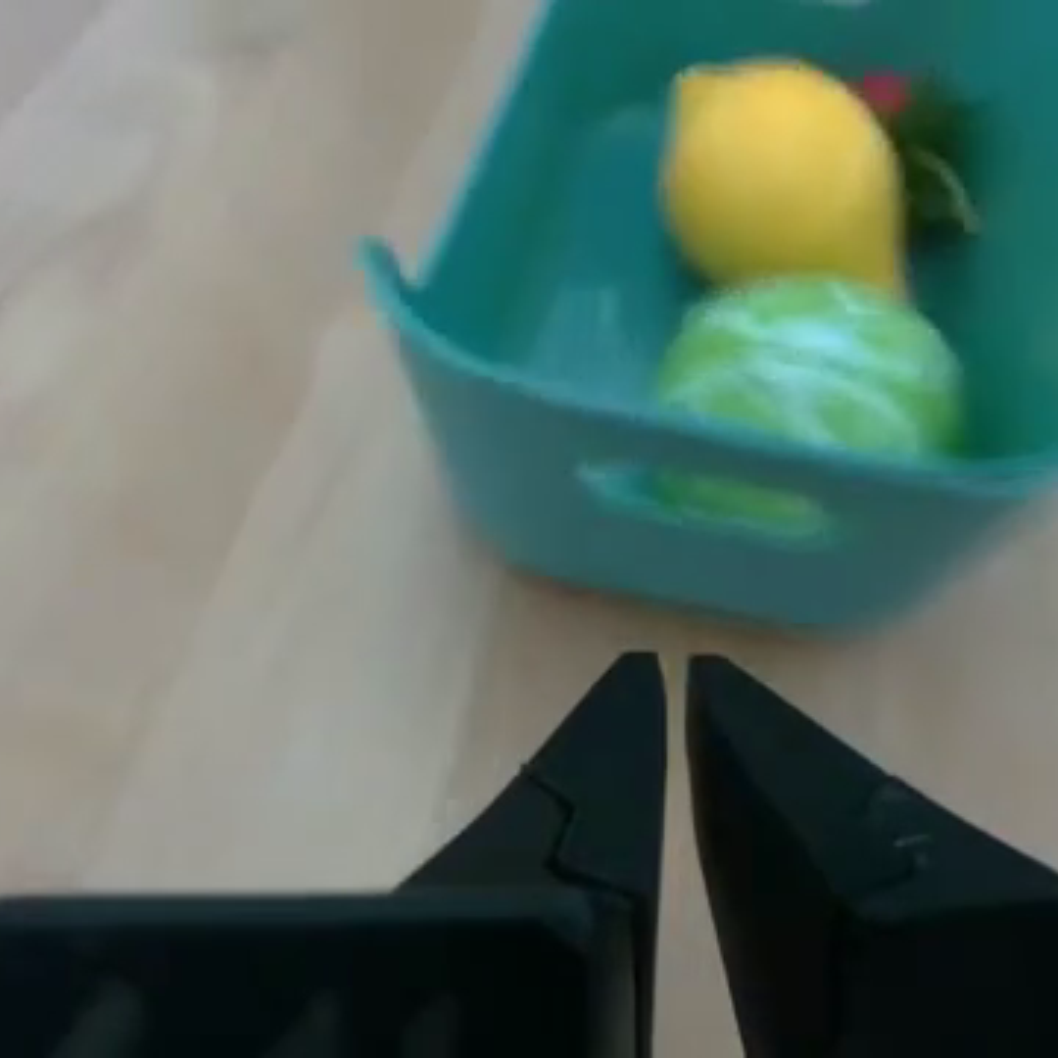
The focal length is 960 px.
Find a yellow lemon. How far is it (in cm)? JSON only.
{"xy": [780, 174], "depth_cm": 17.0}
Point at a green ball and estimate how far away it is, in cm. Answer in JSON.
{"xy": [812, 362], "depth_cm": 13.8}
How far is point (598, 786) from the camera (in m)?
0.073
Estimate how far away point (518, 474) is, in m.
0.134
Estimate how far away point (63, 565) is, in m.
0.158
